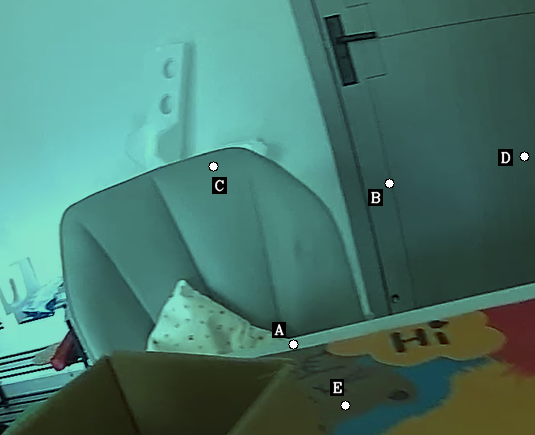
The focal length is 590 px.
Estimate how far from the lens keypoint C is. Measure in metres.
approximately 1.06m
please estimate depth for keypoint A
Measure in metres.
approximately 0.59m
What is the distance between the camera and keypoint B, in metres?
approximately 1.98m
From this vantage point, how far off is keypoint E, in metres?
approximately 0.45m
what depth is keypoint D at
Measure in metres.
approximately 1.91m
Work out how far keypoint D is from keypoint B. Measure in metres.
approximately 0.49m
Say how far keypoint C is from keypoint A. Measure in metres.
approximately 0.53m
